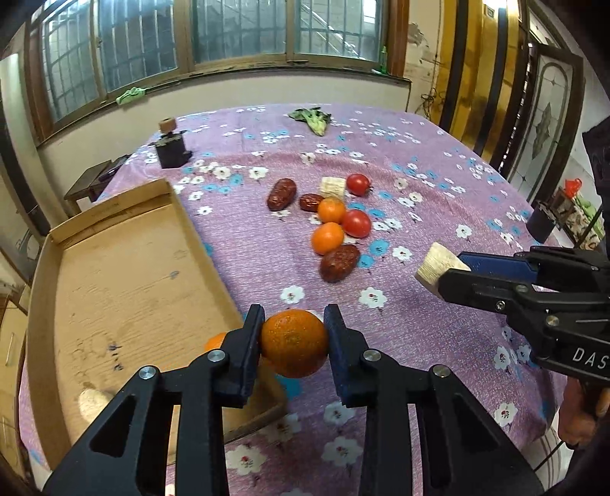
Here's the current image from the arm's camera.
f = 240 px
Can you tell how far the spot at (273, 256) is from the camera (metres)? 0.232 metres
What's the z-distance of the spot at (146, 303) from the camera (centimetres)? 18.3 centimetres
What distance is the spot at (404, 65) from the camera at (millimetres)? 1017 millimetres
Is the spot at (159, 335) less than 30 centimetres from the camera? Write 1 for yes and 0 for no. 1
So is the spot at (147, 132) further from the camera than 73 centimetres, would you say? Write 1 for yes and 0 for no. 1
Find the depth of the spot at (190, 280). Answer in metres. 0.208 metres
